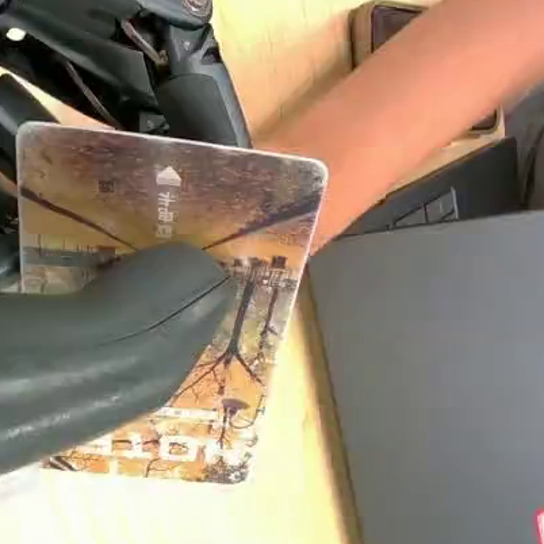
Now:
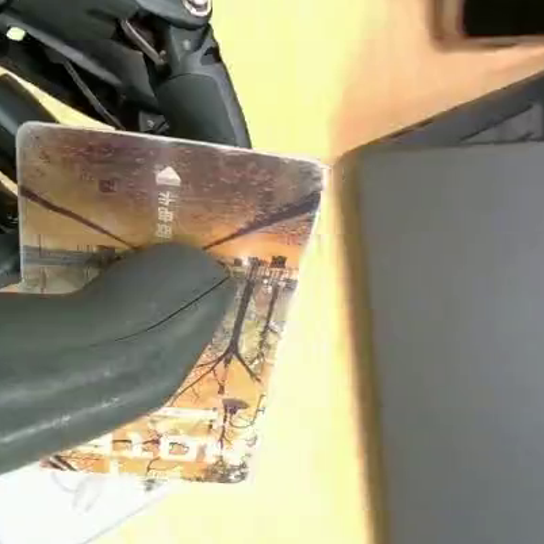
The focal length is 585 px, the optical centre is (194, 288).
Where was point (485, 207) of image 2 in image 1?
[418, 281]
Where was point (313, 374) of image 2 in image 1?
[286, 444]
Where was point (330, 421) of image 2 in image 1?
[307, 489]
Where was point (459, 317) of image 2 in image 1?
[410, 379]
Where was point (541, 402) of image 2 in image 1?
[493, 450]
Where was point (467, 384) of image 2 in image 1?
[426, 441]
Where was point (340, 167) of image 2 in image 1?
hidden
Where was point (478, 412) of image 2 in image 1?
[439, 466]
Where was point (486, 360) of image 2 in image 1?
[439, 417]
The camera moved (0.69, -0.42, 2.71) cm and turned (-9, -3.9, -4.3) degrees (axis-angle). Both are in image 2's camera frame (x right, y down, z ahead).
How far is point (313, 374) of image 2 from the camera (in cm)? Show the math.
In image 1: (286, 444)
Lens distortion: small
Without the rotation = (286, 444) rotated by (9, 3.9, 4.3) degrees = (316, 358)
Disparity in y = 358 - 374 = -16 px
Pixels from centre = 358 - 288 = 70 px
Depth = (focal length * move down - pixels from centre * move ahead) / disparity = (585 * (-0.42) - 70 * 2.71) / (-16) = (-245.7 - 189.7) / (-16) = -435.4 / (-16) = 27.2 cm
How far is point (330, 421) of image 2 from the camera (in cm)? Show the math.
In image 1: (307, 489)
Lens distortion: small
Without the rotation = (307, 489) rotated by (9, 3.9, 4.3) degrees = (332, 402)
Disparity in y = 402 - 421 = -19 px
Pixels from centre = 402 - 288 = 114 px
Depth = (focal length * move down - pixels from centre * move ahead) / disparity = (585 * (-0.42) - 114 * 2.71) / (-19) = (-245.7 - 308.94) / (-19) = -554.64 / (-19) = 29.2 cm
